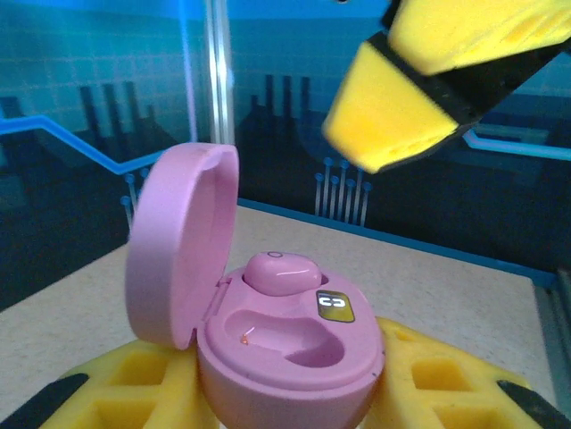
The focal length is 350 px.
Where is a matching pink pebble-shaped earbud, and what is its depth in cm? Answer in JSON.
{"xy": [281, 273], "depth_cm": 8.9}
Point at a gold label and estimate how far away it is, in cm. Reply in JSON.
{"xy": [335, 305], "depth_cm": 8.2}
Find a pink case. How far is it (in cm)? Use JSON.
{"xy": [294, 366], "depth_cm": 5.9}
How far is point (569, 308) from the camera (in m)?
0.528
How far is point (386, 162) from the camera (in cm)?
14.9
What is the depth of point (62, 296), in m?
0.537
